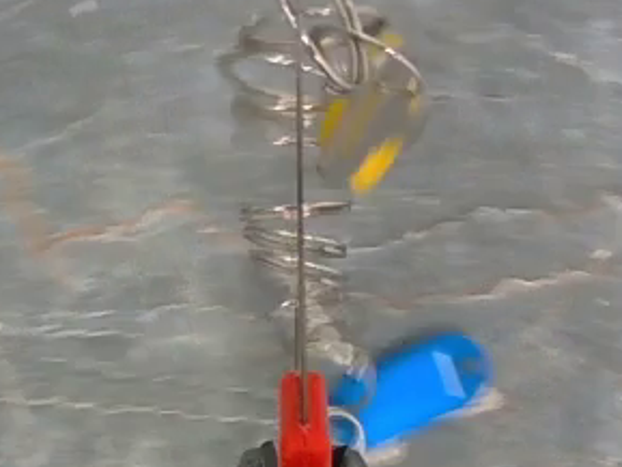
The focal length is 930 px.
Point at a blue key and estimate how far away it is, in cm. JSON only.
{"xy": [422, 384], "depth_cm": 26.3}
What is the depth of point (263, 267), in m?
0.24
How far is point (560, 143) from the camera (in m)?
0.27
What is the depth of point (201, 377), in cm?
24.3
